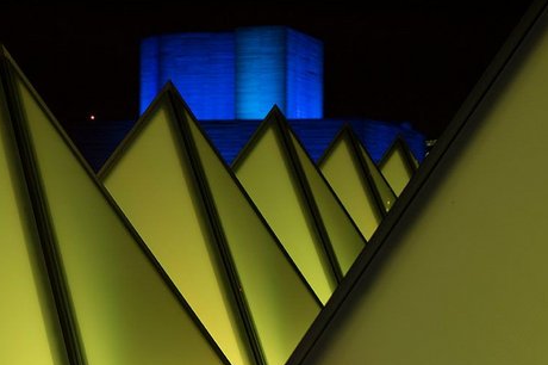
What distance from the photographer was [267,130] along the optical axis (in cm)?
965

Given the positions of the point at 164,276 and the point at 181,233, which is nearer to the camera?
the point at 164,276

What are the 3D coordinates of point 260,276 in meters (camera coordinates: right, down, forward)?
(-0.09, 0.64, 6.73)

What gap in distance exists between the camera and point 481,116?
7.94ft

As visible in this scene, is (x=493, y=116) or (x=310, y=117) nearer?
(x=493, y=116)

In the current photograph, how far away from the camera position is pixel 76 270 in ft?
14.4

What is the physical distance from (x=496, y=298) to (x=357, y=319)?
0.32 m

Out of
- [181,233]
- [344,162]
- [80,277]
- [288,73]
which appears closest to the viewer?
[80,277]

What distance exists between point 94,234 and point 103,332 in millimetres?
532

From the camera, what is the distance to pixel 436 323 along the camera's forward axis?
2342 mm

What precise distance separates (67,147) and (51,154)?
17cm

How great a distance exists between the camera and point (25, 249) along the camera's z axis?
4271 millimetres

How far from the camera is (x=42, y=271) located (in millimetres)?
4235

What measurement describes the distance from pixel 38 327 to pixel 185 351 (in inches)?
36.1

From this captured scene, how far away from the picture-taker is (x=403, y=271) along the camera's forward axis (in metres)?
2.38

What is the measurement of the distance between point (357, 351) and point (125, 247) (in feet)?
8.56

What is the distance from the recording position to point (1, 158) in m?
4.49

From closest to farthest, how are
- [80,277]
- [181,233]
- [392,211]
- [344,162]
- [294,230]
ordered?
[392,211] → [80,277] → [181,233] → [294,230] → [344,162]

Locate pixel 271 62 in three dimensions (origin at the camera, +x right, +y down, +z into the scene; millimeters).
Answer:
(-84, -3086, 25488)

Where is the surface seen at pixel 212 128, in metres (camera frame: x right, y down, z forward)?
(-1.48, -1.31, 23.72)

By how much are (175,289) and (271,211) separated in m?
4.04

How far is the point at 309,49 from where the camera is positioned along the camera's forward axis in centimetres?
2713

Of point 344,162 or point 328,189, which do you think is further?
point 344,162
